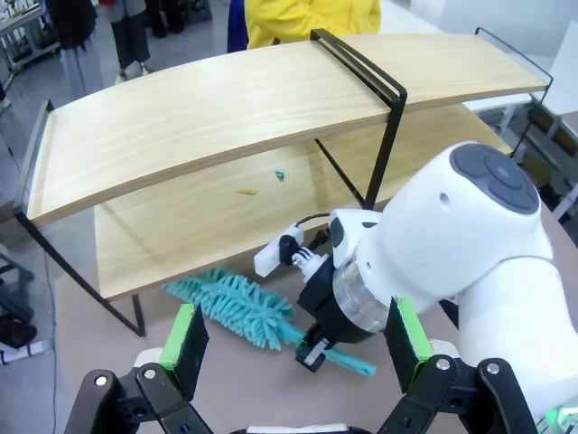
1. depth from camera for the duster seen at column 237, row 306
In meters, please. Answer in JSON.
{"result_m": 0.462}
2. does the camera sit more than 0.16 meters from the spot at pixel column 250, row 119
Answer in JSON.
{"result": true}
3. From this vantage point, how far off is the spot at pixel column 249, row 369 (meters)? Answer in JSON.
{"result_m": 0.496}
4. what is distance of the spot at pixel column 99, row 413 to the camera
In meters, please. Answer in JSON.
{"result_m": 0.070}
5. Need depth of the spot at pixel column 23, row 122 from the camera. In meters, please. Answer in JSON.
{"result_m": 2.239}
